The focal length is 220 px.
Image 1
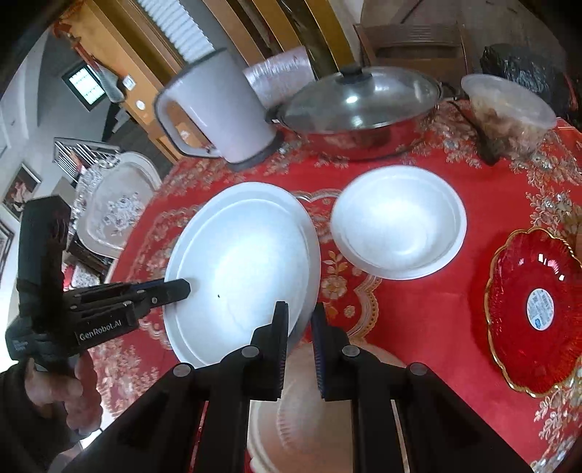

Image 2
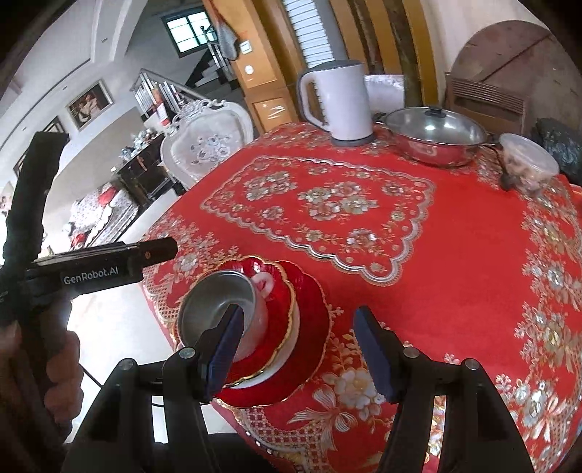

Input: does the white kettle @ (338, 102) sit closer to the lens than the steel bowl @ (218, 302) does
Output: no
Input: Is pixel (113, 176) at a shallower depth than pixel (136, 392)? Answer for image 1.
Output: no
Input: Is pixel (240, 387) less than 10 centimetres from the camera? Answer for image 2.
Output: no
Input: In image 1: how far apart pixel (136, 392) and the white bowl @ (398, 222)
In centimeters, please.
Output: Estimated: 49.7 centimetres.
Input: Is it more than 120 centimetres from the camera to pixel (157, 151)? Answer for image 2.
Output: yes
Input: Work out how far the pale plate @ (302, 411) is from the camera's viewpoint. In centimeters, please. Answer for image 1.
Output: That's 17.5 centimetres.
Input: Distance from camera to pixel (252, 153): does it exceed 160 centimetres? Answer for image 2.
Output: no
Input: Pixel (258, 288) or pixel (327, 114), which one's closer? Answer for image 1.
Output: Pixel (258, 288), it seems.
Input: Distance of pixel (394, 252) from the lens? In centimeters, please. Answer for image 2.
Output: Around 32.1 centimetres.
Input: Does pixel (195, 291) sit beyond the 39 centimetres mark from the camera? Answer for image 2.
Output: no
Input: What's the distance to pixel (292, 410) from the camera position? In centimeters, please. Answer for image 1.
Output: It's 17.6 centimetres away.
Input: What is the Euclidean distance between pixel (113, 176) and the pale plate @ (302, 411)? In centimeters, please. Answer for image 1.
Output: It's about 104.6 centimetres.
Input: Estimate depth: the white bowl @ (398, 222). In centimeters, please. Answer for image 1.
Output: That's 23.0 centimetres.
